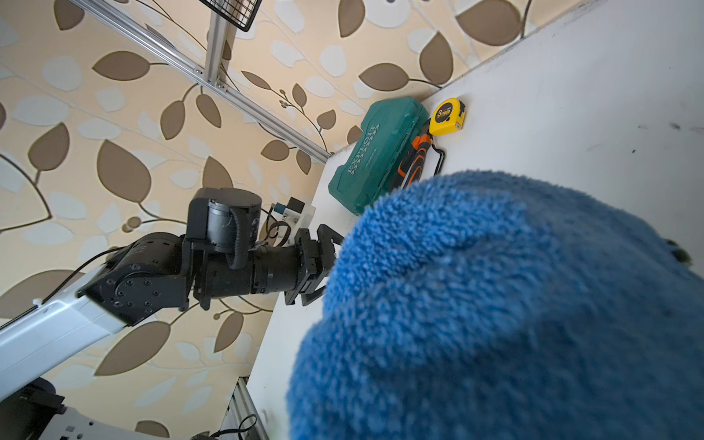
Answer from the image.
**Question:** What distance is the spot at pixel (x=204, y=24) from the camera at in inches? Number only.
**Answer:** 23.3

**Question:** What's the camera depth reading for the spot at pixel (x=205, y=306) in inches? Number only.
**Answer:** 11.8

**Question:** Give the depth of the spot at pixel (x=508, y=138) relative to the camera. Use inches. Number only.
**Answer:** 13.0

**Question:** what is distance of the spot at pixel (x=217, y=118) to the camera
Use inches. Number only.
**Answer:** 30.7

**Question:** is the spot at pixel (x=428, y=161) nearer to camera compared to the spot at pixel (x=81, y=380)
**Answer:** yes

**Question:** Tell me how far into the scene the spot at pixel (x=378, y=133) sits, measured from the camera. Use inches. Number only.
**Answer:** 20.5

